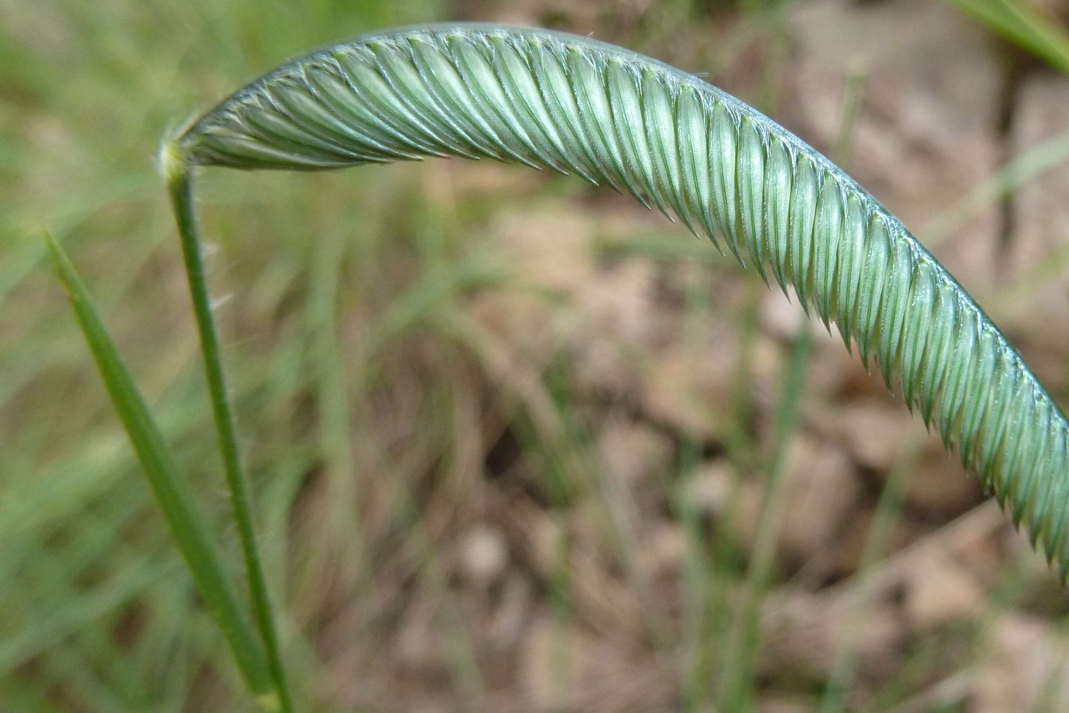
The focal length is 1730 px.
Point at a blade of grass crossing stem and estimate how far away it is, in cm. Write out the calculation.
Position in the image: (169, 485)
Edge pixels: (49, 238), (269, 693)
Apparent size = sqrt((269 - 49)^2 + (693 - 238)^2) = 505 px
True size: about 3.6 cm
Distance = focal length * true size / apparent size = 1730 * 3.6 / 505 = 12.3 cm
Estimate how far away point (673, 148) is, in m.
0.103
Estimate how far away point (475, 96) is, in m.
0.102
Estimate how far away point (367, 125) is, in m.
0.101
